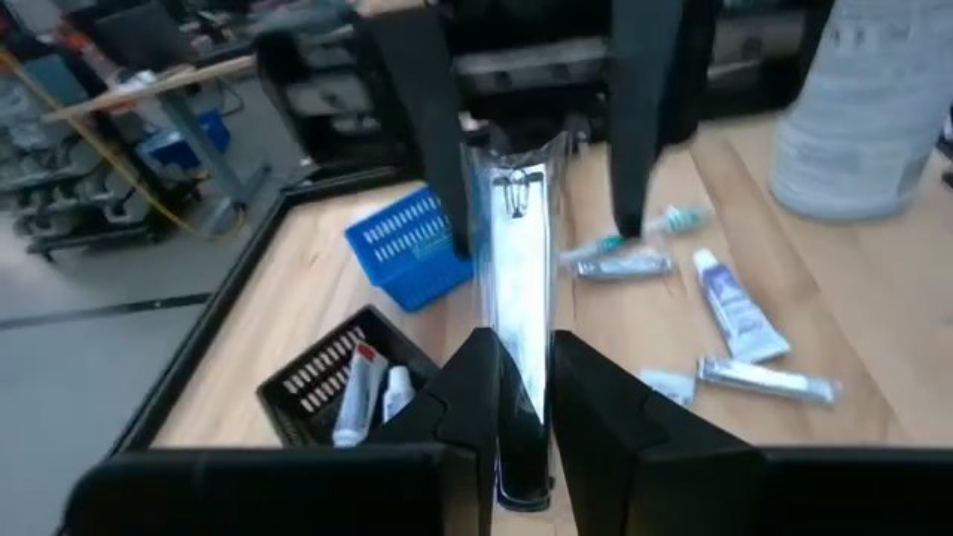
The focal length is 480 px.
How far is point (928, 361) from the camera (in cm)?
30.1
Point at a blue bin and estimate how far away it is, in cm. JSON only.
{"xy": [402, 243], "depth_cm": 52.7}
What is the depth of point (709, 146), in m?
0.525
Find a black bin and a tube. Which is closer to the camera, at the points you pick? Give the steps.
Black bin: pixel (300, 395), depth ≈ 38.8 cm
Tube: pixel (755, 341), depth ≈ 33.3 cm
Compare the depths: 33.3 < 38.8
Closer to the camera: tube
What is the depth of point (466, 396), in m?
0.074
